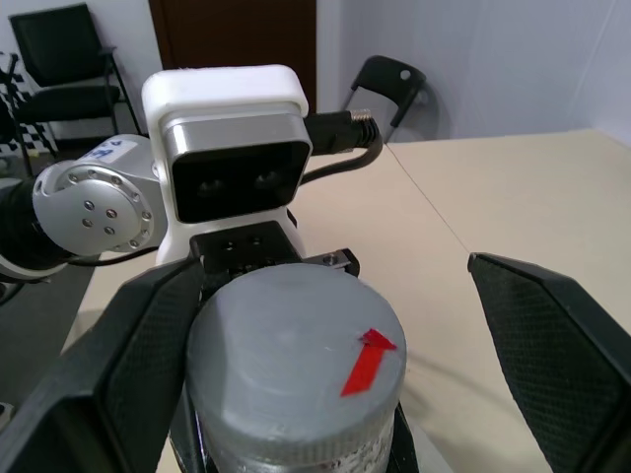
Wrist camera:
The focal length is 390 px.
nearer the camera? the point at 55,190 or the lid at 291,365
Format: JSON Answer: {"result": "lid at 291,365"}
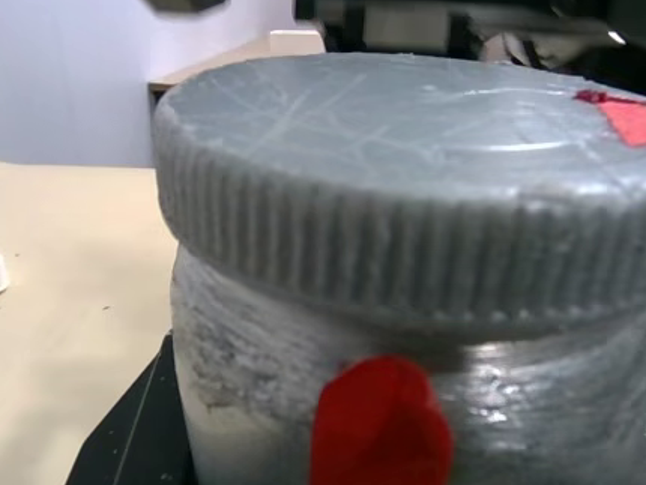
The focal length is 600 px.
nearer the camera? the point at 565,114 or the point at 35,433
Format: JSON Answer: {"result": "point at 565,114"}
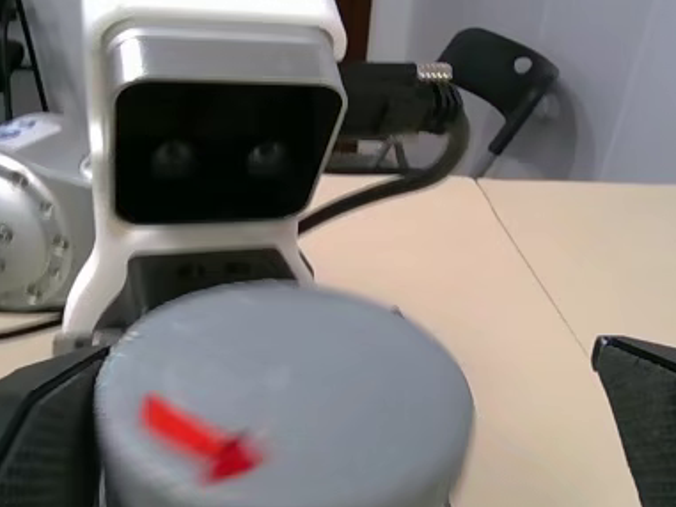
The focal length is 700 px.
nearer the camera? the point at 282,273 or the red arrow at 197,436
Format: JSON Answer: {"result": "red arrow at 197,436"}
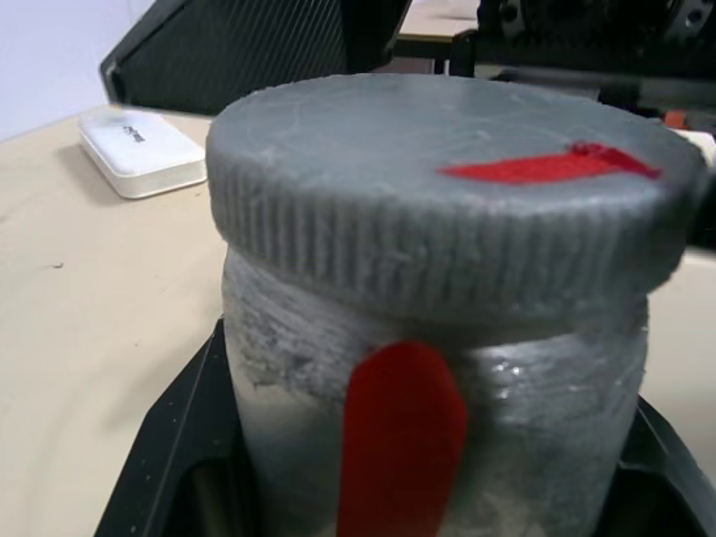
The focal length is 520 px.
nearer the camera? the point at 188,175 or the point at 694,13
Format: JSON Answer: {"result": "point at 694,13"}
